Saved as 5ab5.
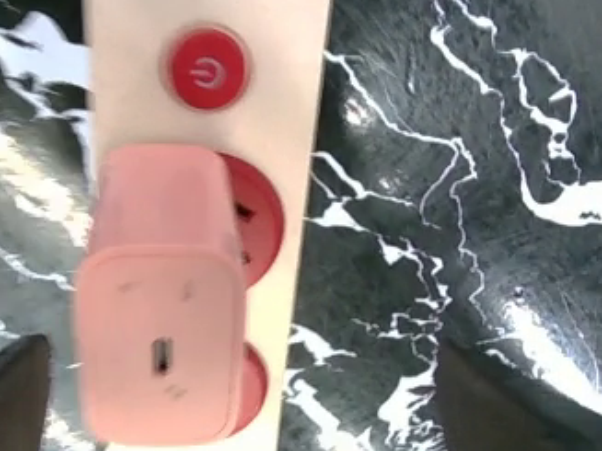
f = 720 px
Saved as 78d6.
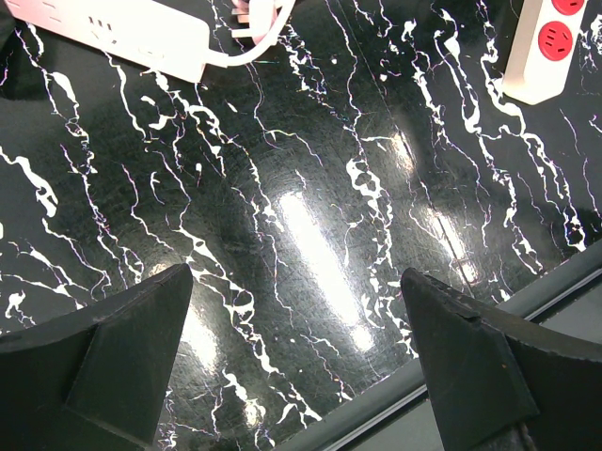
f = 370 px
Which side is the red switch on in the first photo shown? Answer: left
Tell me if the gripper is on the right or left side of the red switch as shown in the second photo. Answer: left
